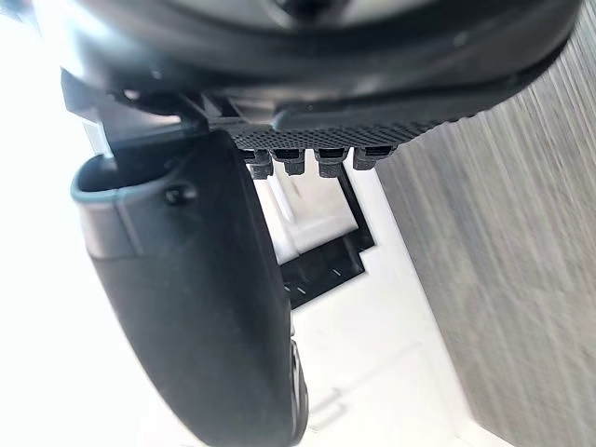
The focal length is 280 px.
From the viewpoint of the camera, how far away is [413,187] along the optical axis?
0.95 m

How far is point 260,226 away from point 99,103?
38 mm

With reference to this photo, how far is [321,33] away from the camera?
0.04 metres

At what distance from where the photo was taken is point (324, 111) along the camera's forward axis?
0.06 metres

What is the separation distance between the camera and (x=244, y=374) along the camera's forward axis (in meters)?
0.06

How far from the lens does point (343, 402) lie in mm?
924

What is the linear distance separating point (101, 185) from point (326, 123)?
1.77 inches

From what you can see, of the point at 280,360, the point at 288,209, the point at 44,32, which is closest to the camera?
the point at 44,32

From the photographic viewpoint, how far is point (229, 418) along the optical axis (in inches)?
2.55

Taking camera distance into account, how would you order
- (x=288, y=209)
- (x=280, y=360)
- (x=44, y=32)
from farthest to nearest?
(x=288, y=209), (x=280, y=360), (x=44, y=32)

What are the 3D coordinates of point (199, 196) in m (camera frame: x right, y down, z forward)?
(-0.019, -0.006, 0.051)

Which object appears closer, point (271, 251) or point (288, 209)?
point (271, 251)

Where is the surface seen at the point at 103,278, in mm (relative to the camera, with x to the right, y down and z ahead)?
(-35, 9, 49)

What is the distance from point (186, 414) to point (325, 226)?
57.2cm

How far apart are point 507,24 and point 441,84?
12mm

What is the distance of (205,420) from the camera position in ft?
0.21

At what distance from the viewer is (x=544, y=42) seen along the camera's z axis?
0.150ft

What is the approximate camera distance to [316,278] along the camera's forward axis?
2.038 feet

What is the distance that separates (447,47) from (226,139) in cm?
4.5

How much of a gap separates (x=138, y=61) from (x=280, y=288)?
0.190 ft

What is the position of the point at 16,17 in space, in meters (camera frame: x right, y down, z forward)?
(-0.073, -0.054, 0.068)

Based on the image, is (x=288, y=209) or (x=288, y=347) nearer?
(x=288, y=347)
